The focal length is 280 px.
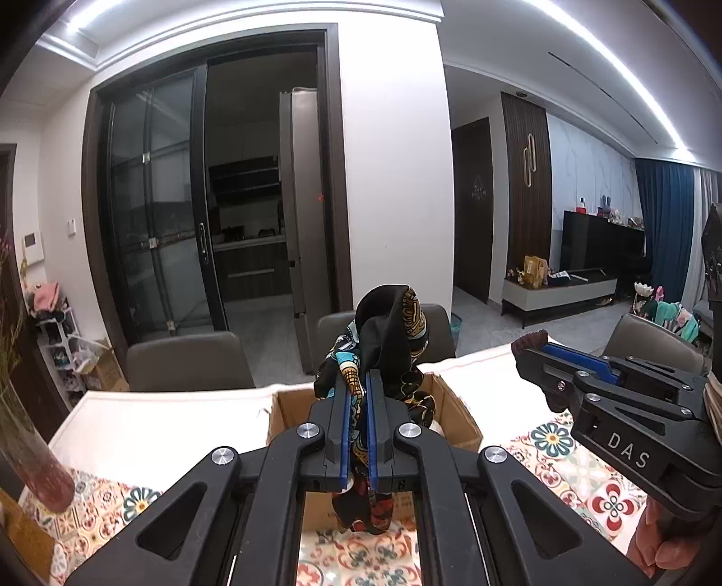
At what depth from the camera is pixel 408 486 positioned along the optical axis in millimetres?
64

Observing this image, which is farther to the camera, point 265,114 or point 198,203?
point 265,114

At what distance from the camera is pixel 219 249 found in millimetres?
2995

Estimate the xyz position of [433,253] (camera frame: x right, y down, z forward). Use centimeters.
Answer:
(41.4, -28.9, 145.6)

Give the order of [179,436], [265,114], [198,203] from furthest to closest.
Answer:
[265,114], [198,203], [179,436]

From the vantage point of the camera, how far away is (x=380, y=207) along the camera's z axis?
1.317 m

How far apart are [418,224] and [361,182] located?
1.216 ft

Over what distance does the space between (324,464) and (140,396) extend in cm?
75.4

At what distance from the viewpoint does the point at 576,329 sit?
2.096m

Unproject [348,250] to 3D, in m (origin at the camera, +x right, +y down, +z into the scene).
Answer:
(-0.047, -0.278, 1.367)

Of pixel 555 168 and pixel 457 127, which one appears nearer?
pixel 555 168

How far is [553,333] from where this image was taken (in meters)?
2.100

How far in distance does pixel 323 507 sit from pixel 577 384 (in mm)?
284

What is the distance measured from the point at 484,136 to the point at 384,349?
316.4cm

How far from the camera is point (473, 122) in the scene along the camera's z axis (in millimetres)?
2433

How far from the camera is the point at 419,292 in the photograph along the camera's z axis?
1.521 m

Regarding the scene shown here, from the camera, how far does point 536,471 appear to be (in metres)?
0.323

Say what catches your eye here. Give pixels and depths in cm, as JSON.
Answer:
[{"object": "open-topped box", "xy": [455, 416], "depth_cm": 31.8}]
